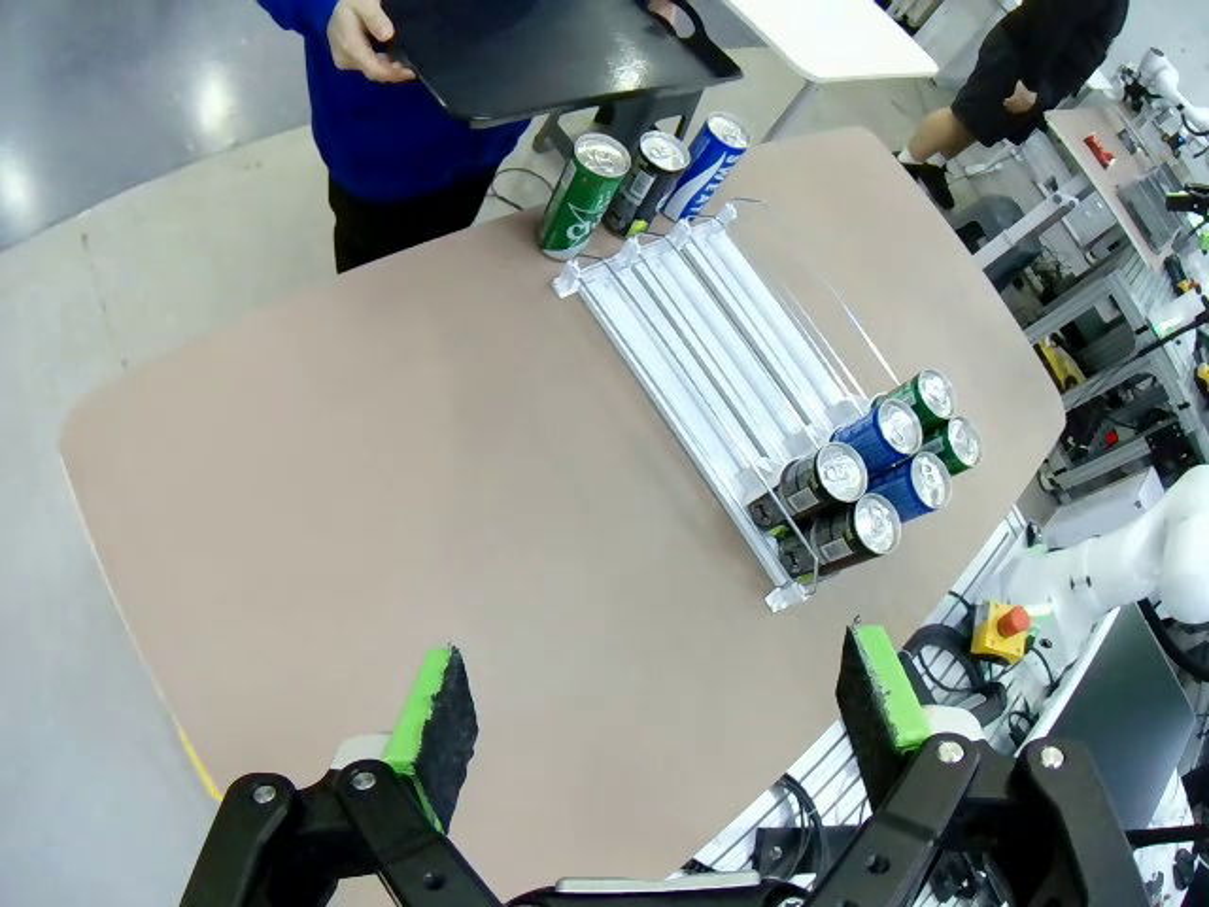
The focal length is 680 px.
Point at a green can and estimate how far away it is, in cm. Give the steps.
Position in the image: (590, 180)
Endpoints: (557, 187), (608, 209)
Size in pixels = sqrt((608 - 557)^2 + (209 - 187)^2) = 56 px
Actual size ≈ 5.0 cm
Depth = focal length * actual size / size in pixels = 680 * 5.0 / 56 = 60.7 cm
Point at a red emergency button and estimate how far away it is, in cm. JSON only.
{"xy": [1013, 622], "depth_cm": 79.8}
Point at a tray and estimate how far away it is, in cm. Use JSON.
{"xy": [501, 61], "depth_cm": 52.3}
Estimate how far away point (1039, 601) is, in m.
0.862
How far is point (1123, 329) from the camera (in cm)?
217.3
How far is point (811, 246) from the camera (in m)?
0.814
